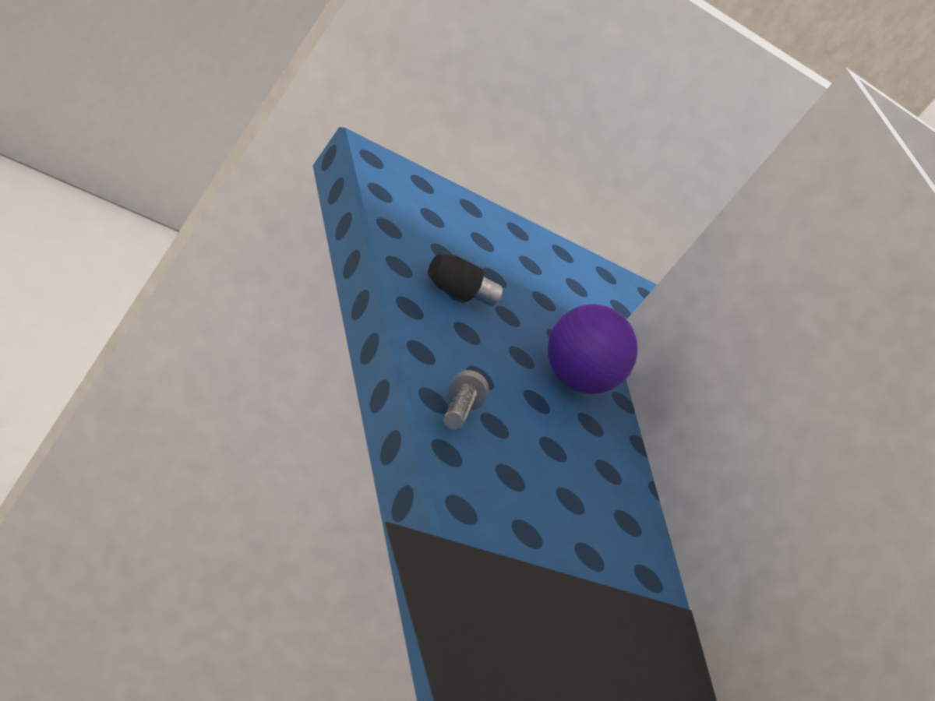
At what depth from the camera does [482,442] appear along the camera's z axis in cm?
55.8

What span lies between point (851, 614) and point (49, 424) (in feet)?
3.475

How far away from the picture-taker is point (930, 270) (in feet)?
1.727

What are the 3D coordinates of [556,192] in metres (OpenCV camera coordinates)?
(0.052, -0.092, 0.836)

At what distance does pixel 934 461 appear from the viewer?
0.480 meters

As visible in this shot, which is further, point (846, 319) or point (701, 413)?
point (701, 413)

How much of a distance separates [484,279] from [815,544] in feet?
0.653

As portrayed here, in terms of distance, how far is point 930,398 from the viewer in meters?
0.495

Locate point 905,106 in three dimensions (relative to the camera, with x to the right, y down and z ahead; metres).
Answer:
(1.672, -0.932, 5.468)

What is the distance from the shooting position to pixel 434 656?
0.442 meters

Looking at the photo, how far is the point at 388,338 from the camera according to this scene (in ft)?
1.899

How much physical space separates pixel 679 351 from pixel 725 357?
0.038m

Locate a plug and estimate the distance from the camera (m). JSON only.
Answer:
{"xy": [463, 280], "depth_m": 0.628}

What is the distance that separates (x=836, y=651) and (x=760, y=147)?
1.406ft

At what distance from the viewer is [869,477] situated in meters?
0.504

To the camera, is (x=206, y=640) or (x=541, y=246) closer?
(x=541, y=246)

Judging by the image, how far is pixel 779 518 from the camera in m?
0.537

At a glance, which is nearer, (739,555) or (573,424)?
(739,555)
